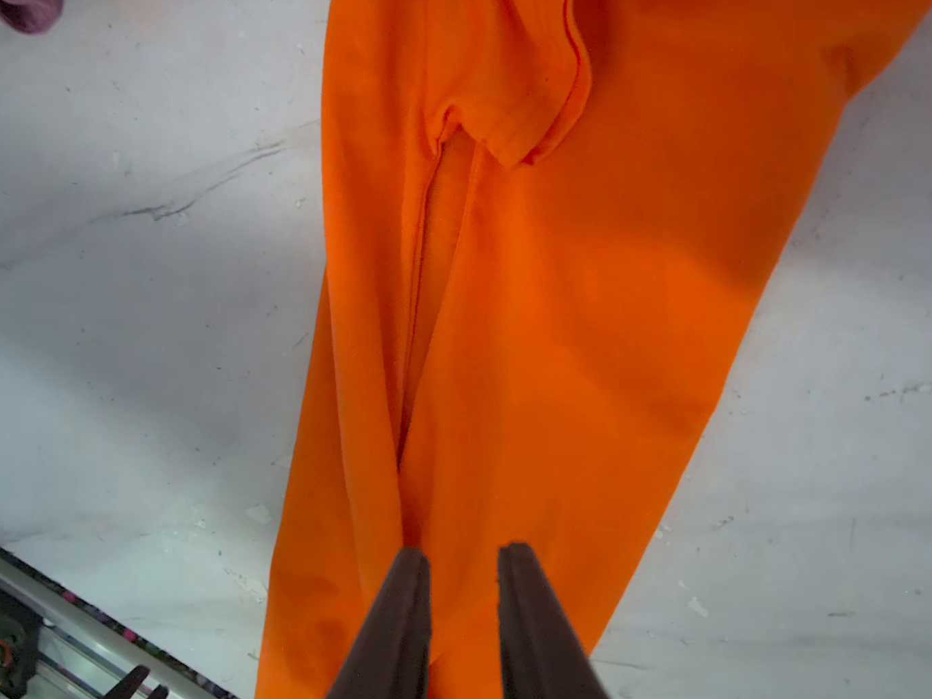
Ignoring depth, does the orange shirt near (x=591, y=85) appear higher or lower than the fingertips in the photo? Higher.
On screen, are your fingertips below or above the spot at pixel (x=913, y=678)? Above.
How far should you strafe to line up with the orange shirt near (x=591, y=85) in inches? Right: 1.8 inches.
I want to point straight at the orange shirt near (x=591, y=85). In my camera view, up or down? Up.
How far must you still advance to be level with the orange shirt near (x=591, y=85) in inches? 4.8 inches.
